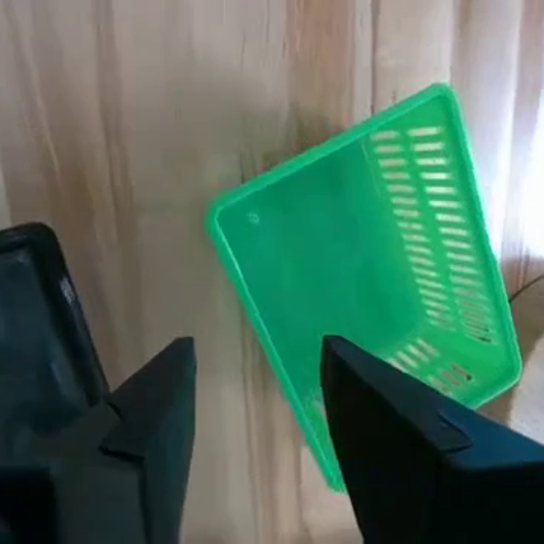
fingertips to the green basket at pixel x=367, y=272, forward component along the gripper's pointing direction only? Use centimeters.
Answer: 16.1 centimeters
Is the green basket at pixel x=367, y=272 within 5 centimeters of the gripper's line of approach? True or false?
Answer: False
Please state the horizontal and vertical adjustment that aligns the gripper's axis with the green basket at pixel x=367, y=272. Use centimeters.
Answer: Right: 7.3 centimeters, down: 4.0 centimeters
